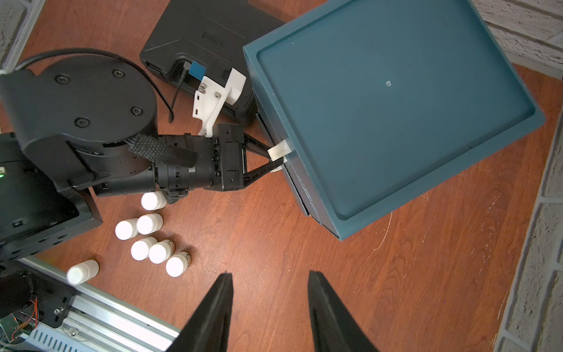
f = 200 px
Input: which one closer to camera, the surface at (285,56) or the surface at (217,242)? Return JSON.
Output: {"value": "surface at (285,56)"}
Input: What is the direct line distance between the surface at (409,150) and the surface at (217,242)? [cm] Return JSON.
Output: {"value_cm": 34.7}
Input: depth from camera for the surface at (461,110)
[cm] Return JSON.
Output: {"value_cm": 17.5}
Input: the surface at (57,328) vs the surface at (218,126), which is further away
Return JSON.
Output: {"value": "surface at (57,328)"}
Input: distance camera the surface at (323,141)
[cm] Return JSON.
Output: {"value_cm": 17.6}
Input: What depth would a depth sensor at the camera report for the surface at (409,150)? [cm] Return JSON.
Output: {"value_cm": 17.3}
